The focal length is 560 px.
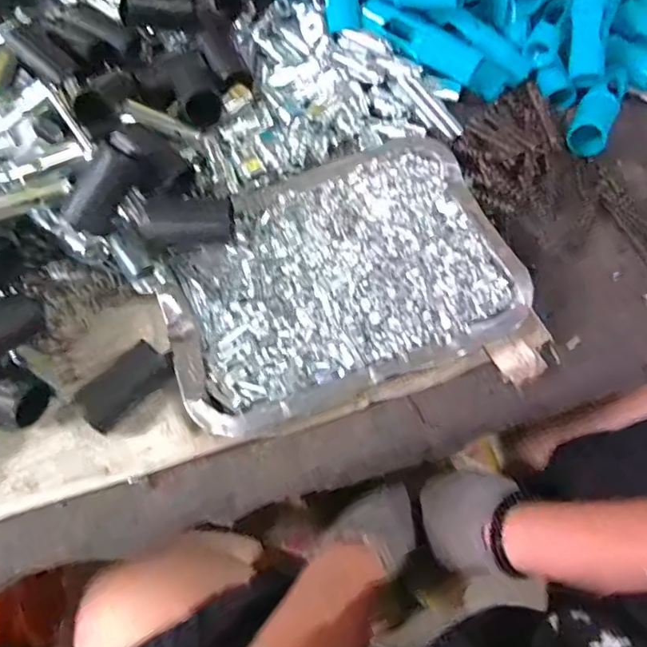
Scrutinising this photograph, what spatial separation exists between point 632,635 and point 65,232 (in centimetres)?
42.3

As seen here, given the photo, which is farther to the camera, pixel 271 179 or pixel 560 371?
pixel 271 179

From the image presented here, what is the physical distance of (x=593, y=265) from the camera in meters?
0.441

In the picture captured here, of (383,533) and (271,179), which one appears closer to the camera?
(271,179)

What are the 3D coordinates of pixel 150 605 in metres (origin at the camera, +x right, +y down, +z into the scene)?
(-0.141, 0.230, 0.482)

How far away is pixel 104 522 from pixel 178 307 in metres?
0.149

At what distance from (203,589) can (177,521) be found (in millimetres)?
160

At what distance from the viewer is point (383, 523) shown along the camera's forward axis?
51.5cm

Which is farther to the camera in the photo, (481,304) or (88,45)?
(88,45)

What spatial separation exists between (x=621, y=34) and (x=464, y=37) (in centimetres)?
14.7

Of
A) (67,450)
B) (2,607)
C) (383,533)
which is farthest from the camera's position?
(2,607)

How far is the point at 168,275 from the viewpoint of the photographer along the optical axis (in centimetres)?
42.4

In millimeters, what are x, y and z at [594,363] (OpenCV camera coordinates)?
(198, 27, 408)

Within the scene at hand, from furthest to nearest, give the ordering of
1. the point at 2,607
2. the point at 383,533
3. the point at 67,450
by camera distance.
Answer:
the point at 2,607
the point at 383,533
the point at 67,450

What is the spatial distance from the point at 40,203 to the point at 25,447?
0.591 ft

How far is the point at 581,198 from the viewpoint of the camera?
1.493 ft

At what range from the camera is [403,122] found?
49.3cm

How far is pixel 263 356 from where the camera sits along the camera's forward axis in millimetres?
398

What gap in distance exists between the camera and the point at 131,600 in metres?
0.478

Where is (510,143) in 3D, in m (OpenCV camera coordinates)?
(0.153, -0.149, 0.449)

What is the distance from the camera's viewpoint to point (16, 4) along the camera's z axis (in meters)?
0.527

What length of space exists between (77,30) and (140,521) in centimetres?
40.9

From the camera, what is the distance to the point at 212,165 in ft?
1.509
